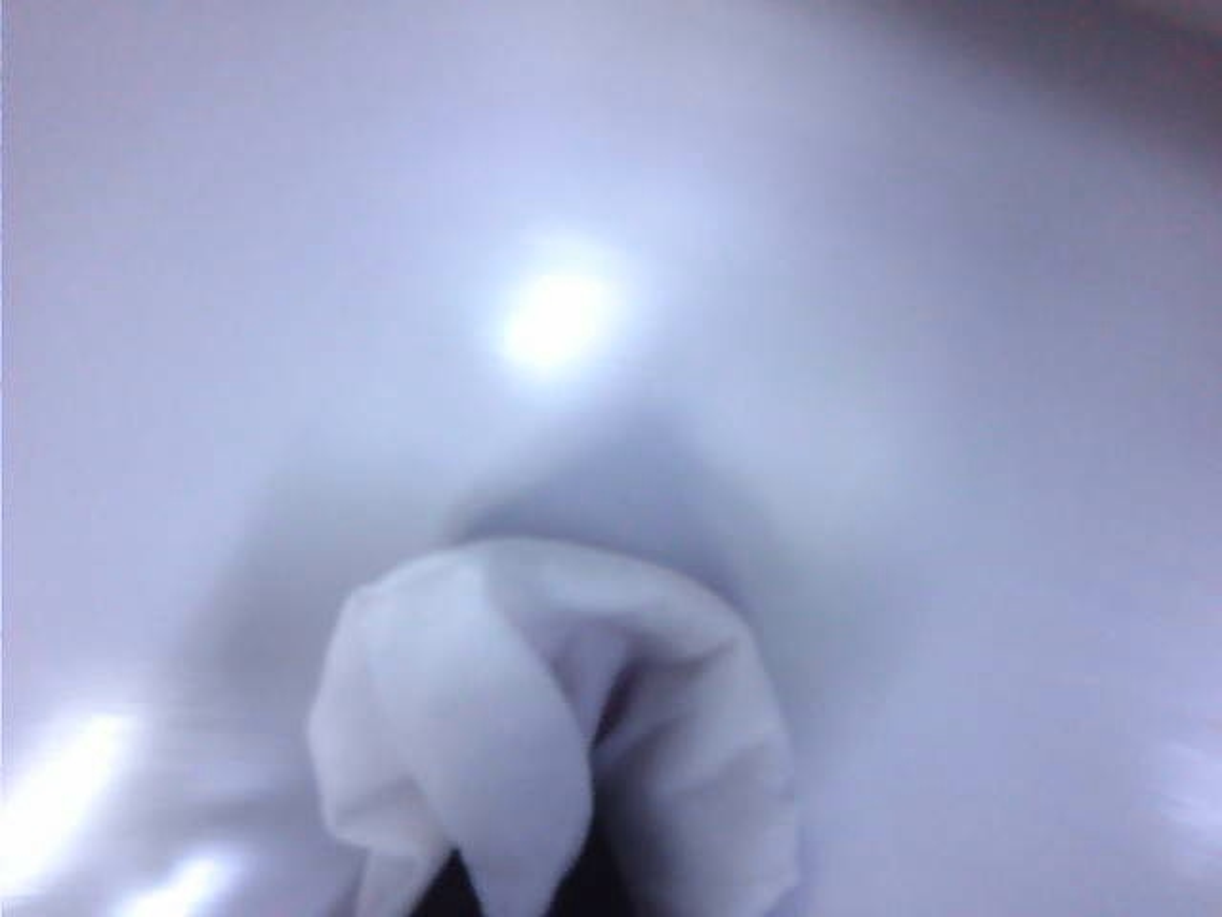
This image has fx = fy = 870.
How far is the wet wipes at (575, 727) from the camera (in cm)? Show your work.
Real size ≈ 6.0 cm
Endpoints: (310, 727), (787, 727)
Size in pixels = 787 − 310 = 477 px
Depth = focal length × real size / size in pixels = 870 × 6.0 / 477 = 10.9 cm
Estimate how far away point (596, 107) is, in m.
0.106
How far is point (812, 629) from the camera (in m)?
0.112
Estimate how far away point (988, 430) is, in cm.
10.8
